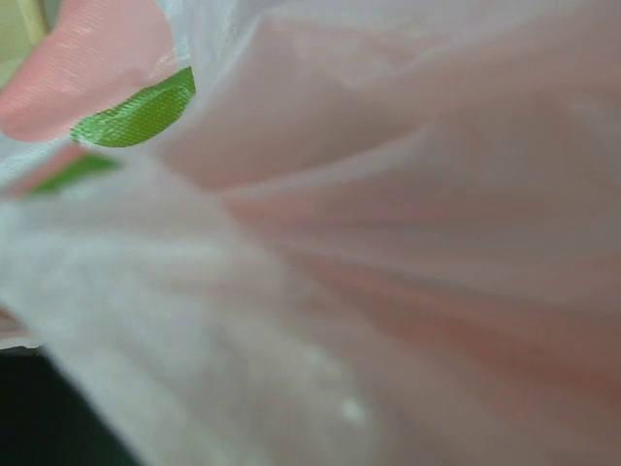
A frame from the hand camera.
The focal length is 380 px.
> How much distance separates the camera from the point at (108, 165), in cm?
Depth: 26.3 cm.
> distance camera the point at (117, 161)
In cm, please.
I'd estimate 26.2 cm.
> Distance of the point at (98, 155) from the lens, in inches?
Looks like 10.4 in.
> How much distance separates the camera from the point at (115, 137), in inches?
It's 10.3 in away.
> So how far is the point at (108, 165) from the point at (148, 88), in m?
Somewhere around 0.060 m.
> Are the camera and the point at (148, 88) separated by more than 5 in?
Yes.
